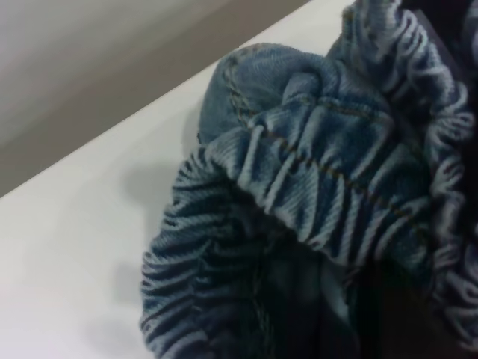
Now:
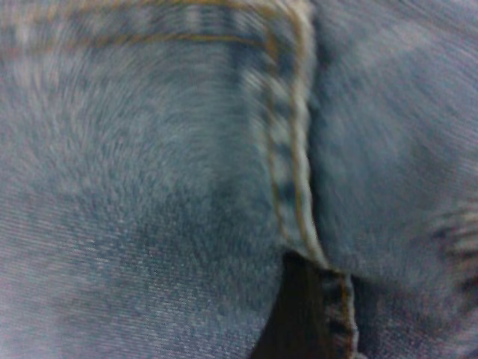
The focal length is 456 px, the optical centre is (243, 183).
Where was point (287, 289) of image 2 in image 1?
on the gripper
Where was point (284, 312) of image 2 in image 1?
on the gripper
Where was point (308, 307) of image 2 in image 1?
on the gripper
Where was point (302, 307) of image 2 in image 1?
on the gripper
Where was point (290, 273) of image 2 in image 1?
on the gripper
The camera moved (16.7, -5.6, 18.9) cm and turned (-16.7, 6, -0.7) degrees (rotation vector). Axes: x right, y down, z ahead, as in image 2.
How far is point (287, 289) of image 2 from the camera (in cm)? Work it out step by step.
Match in image 1: it moves with the camera, so can't triangulate
Depth ≈ 10.4 cm
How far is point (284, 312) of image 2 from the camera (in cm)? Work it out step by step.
Match in image 1: it moves with the camera, so can't triangulate
Depth ≈ 9.5 cm
